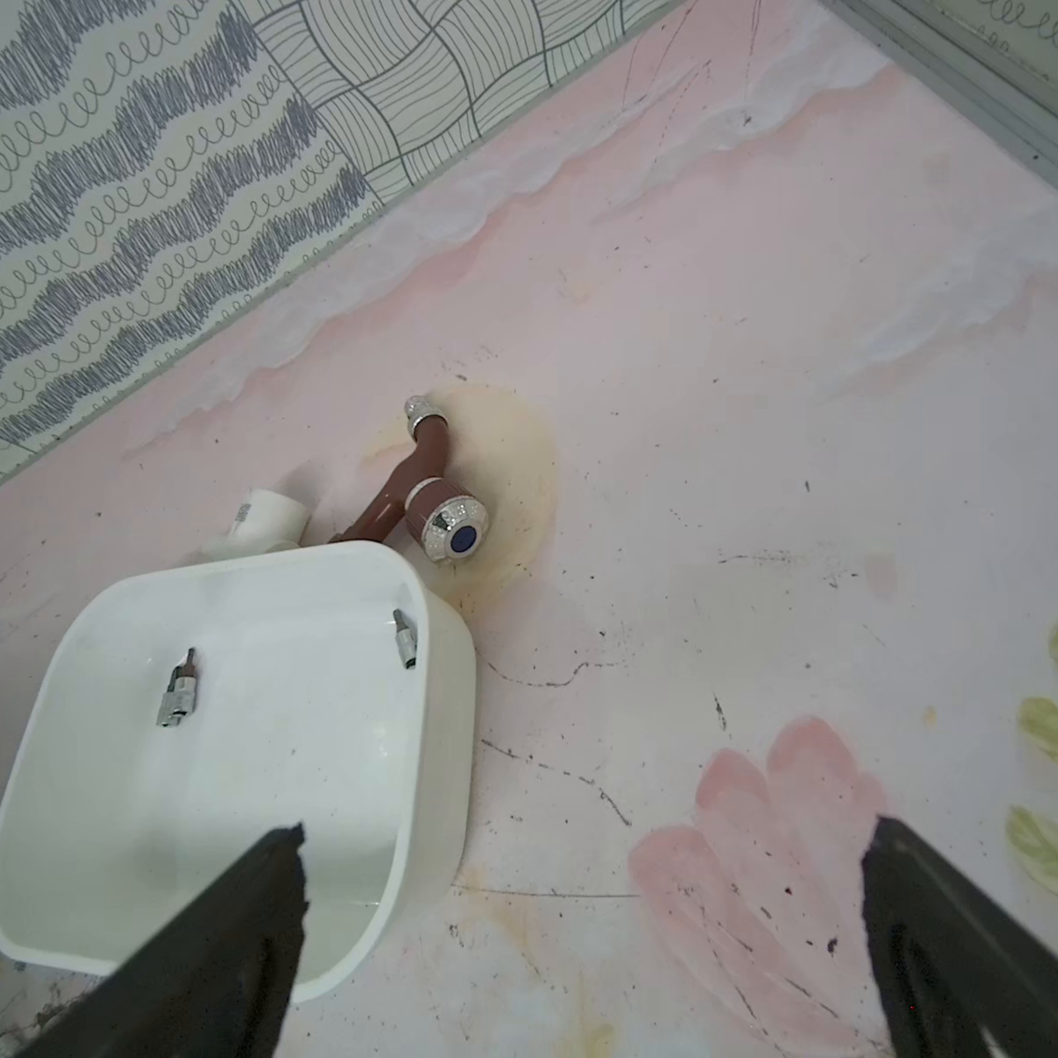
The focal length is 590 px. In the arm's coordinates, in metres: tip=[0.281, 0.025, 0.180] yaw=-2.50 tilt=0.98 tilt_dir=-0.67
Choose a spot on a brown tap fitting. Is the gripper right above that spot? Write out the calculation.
Brown tap fitting: pixel (446, 519)
Where the gripper would land: (731, 844)
Offset right in the picture: about -0.122 m
Offset up in the picture: about 0.135 m
Picture right, in the arm's axes = (cos(yaw), sin(yaw)) = (cos(-2.50), sin(-2.50)) = (-0.801, -0.598)
Picture up, in the arm's axes = (-sin(yaw), cos(yaw)) = (0.598, -0.801)
Move = offset right * picture right + offset up * picture up = -0.122 * (-0.801, -0.598) + 0.135 * (0.598, -0.801) = (0.178, -0.035) m
New position = tip + move = (0.281, 0.025) + (0.178, -0.035) = (0.459, -0.010) m
Length of the move = sqrt(0.178^2 + (-0.035)^2) = 0.181 m
Lined up (within 0.02 m)? 0.181 >= 0.02, so no
